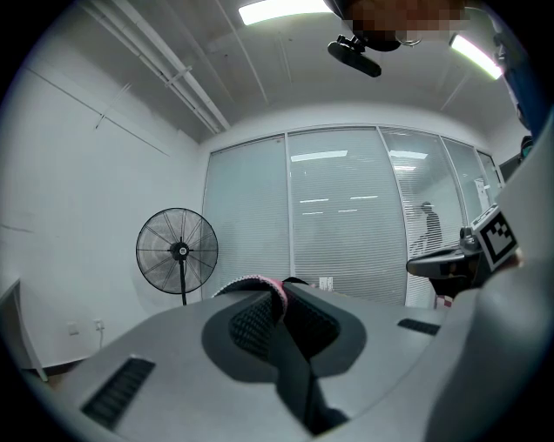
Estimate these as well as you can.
**Question:** How far away does point x=347, y=251 sit from the point where this was shot?
[A] 1.65 m
[B] 1.02 m
**Answer:** B

**Question:** Depth reading at point x=253, y=150?
[A] 3.59 m
[B] 1.39 m
[C] 2.23 m
**Answer:** B

**Question:** which one is more distant point x=194, y=126 or point x=327, y=124
[A] point x=194, y=126
[B] point x=327, y=124
**Answer:** A

**Question:** how far point x=347, y=251 from point x=327, y=124
[A] 5.55 m
[B] 1.32 m
[C] 2.71 m
**Answer:** B

**Question:** Range to point x=301, y=167?
[A] 2.06 m
[B] 1.22 m
**Answer:** B

